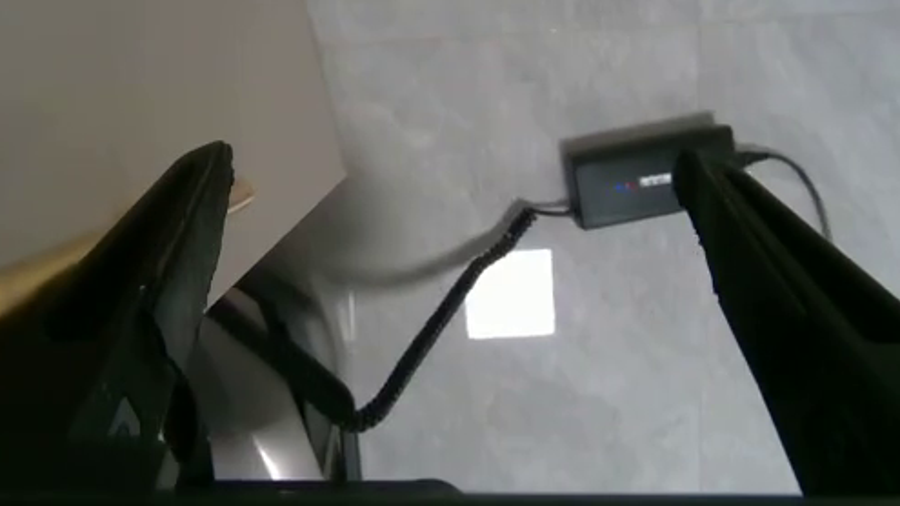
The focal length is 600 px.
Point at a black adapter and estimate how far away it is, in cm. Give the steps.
Location: (620, 170)
Opposite edges: (645, 135), (660, 216)
Apparent size = √((660 − 645)² + (216 − 135)²) = 82 px
True size ≈ 9.8 cm
Distance from the camera = focal length × true size ÷ apparent size = 600 × 9.8 ÷ 82 = 71.7 cm
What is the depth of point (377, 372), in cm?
81.0
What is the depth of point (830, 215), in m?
0.779
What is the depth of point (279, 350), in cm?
58.1
